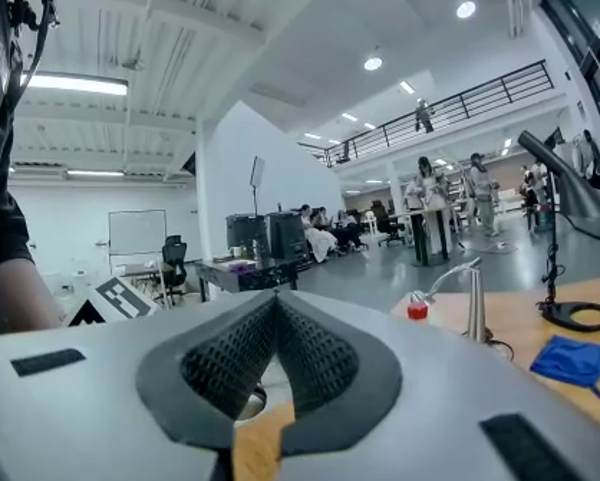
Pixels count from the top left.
Which one is closer up, pixel (480,118) or pixel (195,323)? Answer in a sentence. Answer: Of pixel (480,118) and pixel (195,323), nearest the camera position is pixel (195,323).
Could you estimate how far pixel (246,223) is from the camera? Answer in a sentence. Answer: The camera sees pixel (246,223) at a depth of 301 cm.
Could you estimate how far pixel (96,112) is from the camera? Answer in a sentence. Answer: The distance from the camera to pixel (96,112) is 186 cm.
Camera-to-pixel (89,118) range? Answer in a sentence. Answer: Seen from the camera, pixel (89,118) lies at a depth of 182 cm.
How far does the camera sit from pixel (131,164)? Answer in a sentence. Answer: Pixel (131,164) is at a depth of 339 cm.
how far away is pixel (96,112) from pixel (480,118)
Answer in a sentence. Answer: The real-world distance between pixel (480,118) and pixel (96,112) is approximately 714 cm.
Distance from pixel (131,164) to pixel (195,323)? Answer in a sentence. Answer: The distance of pixel (195,323) from pixel (131,164) is about 488 cm.
